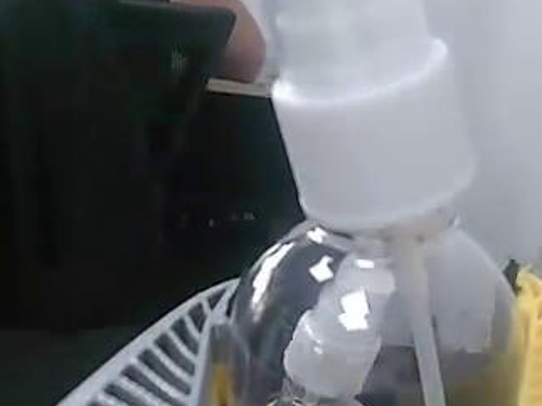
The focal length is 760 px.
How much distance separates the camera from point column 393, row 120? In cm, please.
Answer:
10.0
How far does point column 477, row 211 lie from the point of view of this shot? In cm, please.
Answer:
154.6
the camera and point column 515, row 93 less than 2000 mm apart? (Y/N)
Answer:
Y.
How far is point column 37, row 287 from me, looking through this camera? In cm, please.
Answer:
63.3
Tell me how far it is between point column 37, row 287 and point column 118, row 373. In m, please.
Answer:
0.554
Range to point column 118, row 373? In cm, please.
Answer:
10.5
